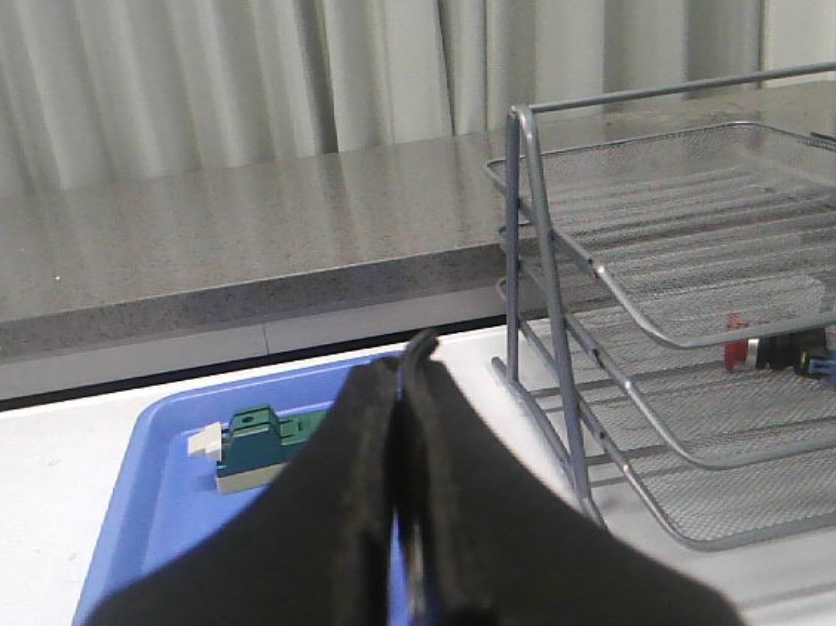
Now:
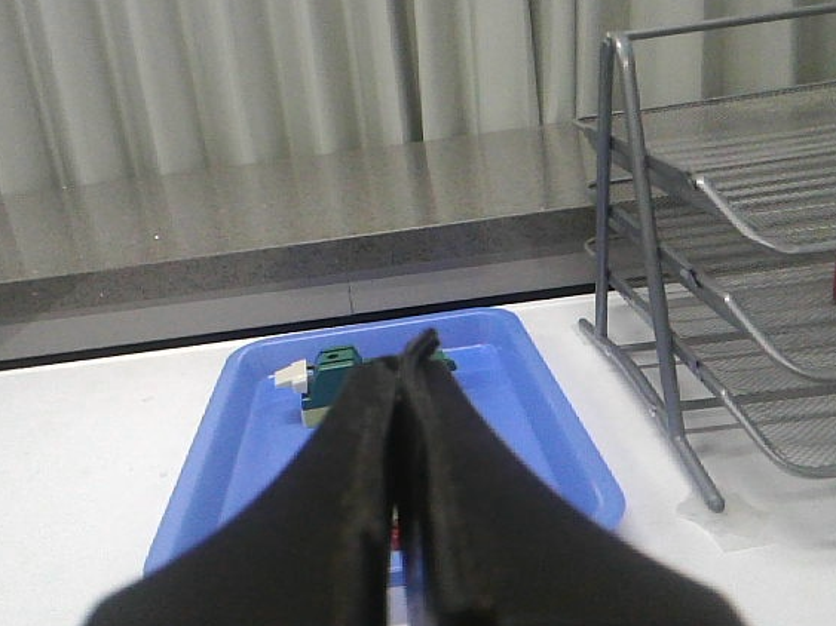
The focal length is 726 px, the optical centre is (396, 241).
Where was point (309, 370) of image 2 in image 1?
[224, 433]
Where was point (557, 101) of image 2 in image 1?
[469, 108]
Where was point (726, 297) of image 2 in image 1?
[626, 383]
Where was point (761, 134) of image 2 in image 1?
[658, 176]
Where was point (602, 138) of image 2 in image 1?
[510, 197]
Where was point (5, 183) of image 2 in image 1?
out of view
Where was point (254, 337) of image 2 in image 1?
[164, 385]
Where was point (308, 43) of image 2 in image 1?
[215, 53]
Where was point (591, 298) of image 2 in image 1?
[503, 334]
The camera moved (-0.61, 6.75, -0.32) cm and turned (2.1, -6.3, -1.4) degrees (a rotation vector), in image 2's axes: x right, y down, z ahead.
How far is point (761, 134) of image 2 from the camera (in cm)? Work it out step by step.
In image 1: (658, 176)
Lens distortion: small
Without the rotation = (658, 176) rotated by (-2.1, 6.3, 1.4) degrees = (753, 208)
Disparity in y = 208 − 134 = 74 px
Pixels from centre = 208 − 241 = -33 px
Depth = (focal length × move down − pixels from centre × move ahead) / disparity = (726 × 6.75 − (-33) × (-0.32)) / 74 = (4900.5 − 10.56) / 74 = 4889.94 / 74 = 66.1 cm
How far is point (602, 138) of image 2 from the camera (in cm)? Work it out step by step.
In image 1: (510, 197)
Lens distortion: small
Without the rotation = (510, 197) rotated by (-2.1, 6.3, 1.4) degrees = (594, 227)
Disparity in y = 227 − 138 = 89 px
Pixels from centre = 227 − 241 = -14 px
Depth = (focal length × move down − pixels from centre × move ahead) / disparity = (726 × 6.75 − (-14) × (-0.32)) / 89 = (4900.5 − 4.48) / 89 = 4896.02 / 89 = 55.0 cm
